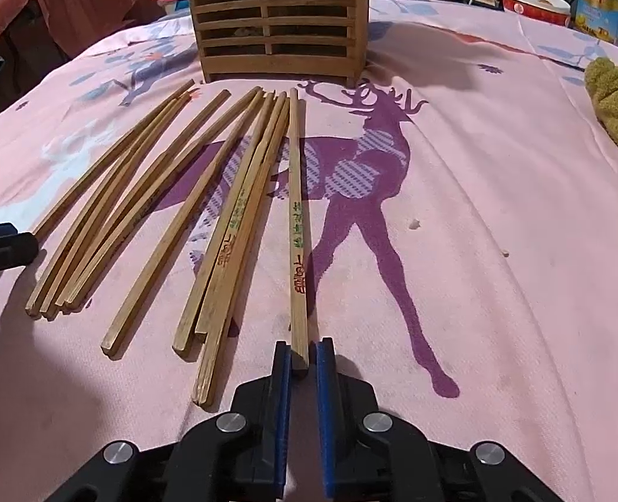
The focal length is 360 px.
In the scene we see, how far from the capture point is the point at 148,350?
0.13 metres

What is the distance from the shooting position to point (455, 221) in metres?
0.16

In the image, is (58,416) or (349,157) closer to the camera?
(58,416)

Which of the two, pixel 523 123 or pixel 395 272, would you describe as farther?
pixel 523 123

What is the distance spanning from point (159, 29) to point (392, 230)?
0.55 meters

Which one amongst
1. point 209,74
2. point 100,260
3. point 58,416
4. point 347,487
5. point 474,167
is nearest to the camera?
point 347,487

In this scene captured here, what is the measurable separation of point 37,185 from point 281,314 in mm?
223

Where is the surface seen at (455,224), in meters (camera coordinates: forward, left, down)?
(0.158, -0.068, -0.013)

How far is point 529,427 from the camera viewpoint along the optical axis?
97mm

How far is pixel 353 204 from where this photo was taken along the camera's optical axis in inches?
6.79

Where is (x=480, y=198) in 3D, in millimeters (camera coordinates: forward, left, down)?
(168, -87, -27)

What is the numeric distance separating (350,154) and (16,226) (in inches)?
8.90

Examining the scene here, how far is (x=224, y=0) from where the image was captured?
0.794 feet

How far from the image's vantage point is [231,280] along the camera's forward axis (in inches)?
5.75

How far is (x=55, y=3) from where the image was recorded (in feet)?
3.38

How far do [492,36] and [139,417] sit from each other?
0.49 m

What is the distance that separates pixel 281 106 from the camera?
238mm

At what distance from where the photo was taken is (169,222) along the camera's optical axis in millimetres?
176

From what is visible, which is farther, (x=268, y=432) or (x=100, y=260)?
(x=100, y=260)

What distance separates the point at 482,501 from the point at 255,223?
0.14 metres

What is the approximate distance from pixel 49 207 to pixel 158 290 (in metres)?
0.13

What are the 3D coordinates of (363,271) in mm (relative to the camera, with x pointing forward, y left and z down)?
(147, -22, 8)

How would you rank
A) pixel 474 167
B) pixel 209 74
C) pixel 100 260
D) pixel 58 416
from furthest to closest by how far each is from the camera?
pixel 209 74, pixel 474 167, pixel 100 260, pixel 58 416
